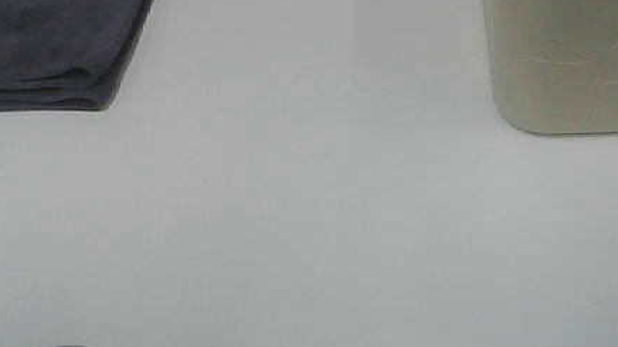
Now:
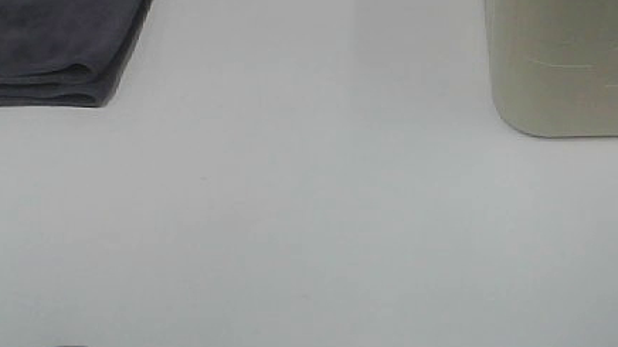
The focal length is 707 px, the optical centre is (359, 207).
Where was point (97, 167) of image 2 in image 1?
[98, 171]
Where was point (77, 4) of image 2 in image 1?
[76, 9]
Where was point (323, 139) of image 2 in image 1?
[324, 139]
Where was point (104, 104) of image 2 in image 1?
[104, 107]
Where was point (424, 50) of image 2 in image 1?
[424, 49]
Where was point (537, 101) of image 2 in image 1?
[537, 98]
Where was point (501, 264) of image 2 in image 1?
[503, 262]
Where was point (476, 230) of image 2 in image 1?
[478, 228]
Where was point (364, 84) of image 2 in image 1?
[364, 84]
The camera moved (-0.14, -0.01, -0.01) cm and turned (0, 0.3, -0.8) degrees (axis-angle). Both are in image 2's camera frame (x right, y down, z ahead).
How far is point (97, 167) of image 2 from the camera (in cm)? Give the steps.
Same point in image 1: (98, 171)
Lens distortion: small
Corrected for the turn = (98, 171) rotated by (0, -0.3, 0.8) degrees = (94, 167)
Parallax in x = 94 - 97 = -3 px, too small to triangulate
Depth by eye ~ 42.5 cm
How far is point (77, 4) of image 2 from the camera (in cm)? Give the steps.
Same point in image 1: (76, 9)
Lens distortion: small
Corrected for the turn = (76, 9) rotated by (0, -0.3, 0.8) degrees = (74, 5)
Parallax in x = 74 - 77 = -3 px, too small to triangulate
Depth by eye ~ 49.4 cm
